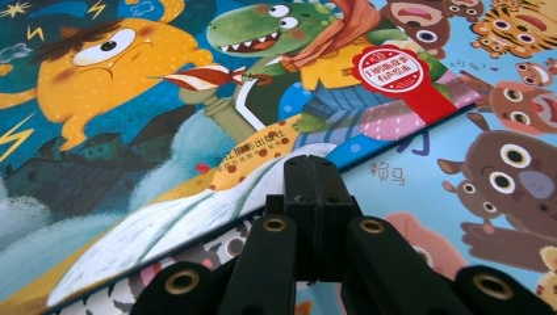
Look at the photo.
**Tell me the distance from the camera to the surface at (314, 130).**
4.6 inches

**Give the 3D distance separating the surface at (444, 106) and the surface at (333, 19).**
3.3 inches

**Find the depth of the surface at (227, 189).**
4.1 inches

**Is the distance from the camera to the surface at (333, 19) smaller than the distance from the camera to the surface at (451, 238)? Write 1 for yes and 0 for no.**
0

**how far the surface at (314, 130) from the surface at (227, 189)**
1.7 inches

